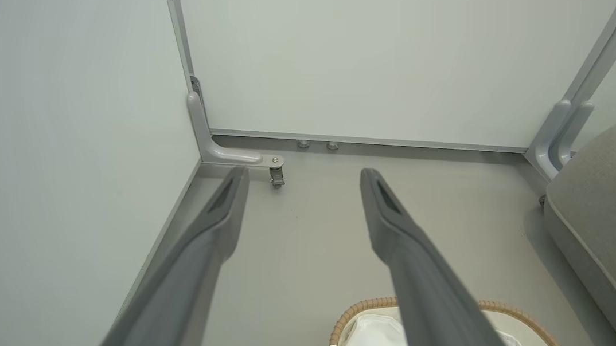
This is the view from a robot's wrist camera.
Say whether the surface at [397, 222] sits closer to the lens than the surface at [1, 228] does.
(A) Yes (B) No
(A)
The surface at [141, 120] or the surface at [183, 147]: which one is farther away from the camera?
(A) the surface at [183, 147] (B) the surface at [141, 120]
(A)
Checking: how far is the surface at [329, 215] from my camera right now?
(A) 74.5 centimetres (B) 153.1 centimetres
(A)
